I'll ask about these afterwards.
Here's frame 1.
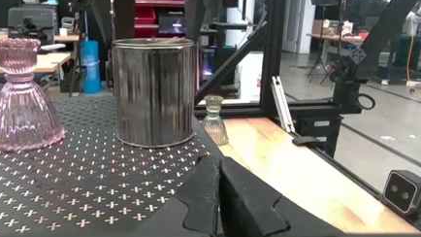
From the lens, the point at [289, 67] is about 451.1 cm away.
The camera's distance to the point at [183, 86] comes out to 27.3 cm.
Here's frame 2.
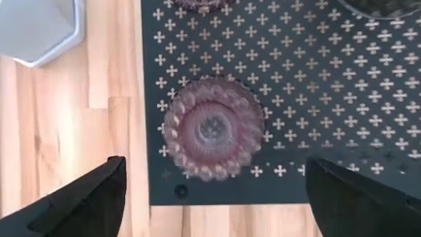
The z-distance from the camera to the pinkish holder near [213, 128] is 13.4 cm.
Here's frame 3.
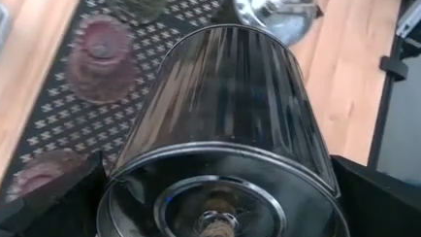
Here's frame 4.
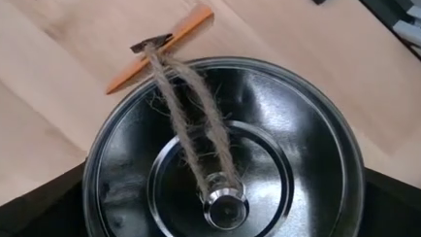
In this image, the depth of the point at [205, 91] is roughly 8.5 cm.
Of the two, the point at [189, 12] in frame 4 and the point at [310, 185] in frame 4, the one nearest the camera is the point at [310, 185] in frame 4.
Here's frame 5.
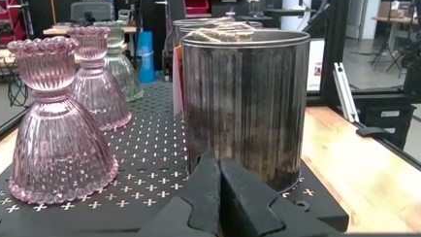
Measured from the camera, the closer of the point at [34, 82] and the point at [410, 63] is the point at [34, 82].
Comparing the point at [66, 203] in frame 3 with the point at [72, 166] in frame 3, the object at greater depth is the point at [72, 166] in frame 3.
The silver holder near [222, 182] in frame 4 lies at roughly 8.4 cm from the camera.
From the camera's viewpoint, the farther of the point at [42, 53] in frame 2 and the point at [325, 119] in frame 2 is the point at [42, 53] in frame 2.
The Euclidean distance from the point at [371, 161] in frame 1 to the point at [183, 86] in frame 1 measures 255.6 cm.
